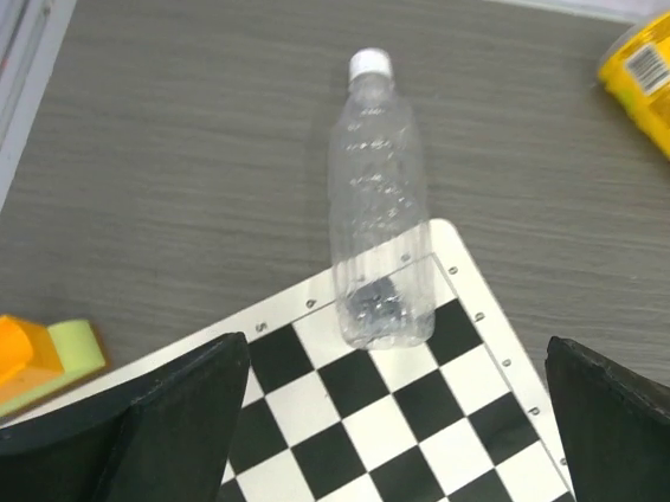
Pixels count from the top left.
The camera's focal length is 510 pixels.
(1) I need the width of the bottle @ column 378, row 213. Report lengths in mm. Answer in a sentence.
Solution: The estimated width of the bottle @ column 378, row 213 is 64 millimeters.
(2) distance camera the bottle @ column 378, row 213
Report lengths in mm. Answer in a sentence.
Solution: In camera coordinates, the bottle @ column 378, row 213 has a depth of 325 millimeters.
